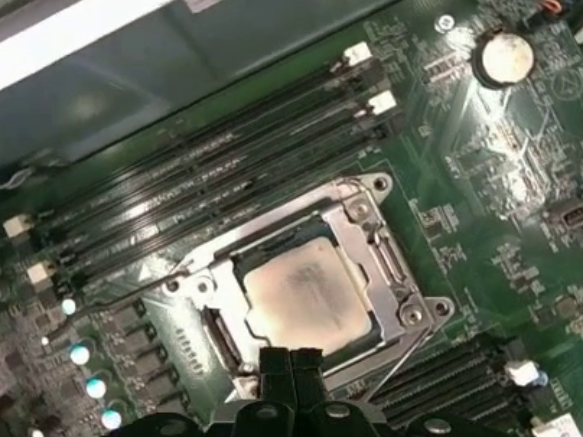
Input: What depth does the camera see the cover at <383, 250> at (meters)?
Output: 0.225 meters.
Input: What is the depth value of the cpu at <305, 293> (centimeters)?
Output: 22.4 centimeters.
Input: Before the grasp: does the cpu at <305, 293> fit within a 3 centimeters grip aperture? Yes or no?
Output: No.
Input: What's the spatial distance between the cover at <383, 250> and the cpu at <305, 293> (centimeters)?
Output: 3.5 centimeters.
